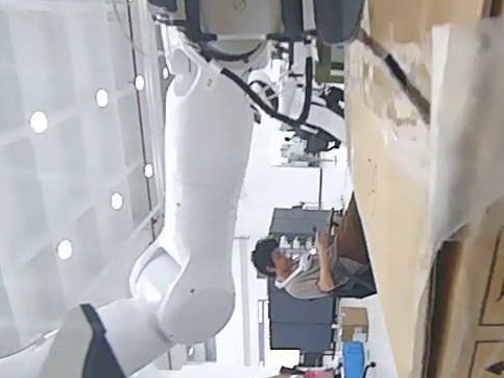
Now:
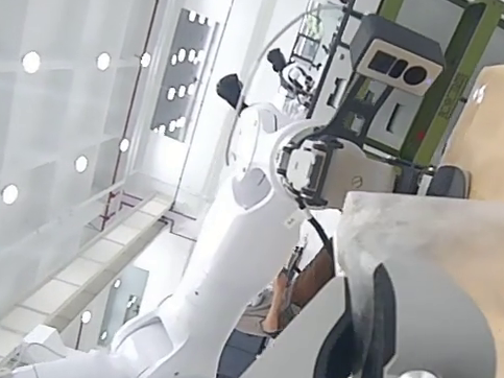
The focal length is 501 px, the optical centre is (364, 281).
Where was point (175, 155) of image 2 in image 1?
hidden
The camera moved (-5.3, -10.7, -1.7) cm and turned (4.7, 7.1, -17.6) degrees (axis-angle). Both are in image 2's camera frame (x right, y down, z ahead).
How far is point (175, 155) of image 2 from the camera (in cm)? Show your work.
Match in image 1: hidden, so can't triangulate
Depth: about 651.4 cm
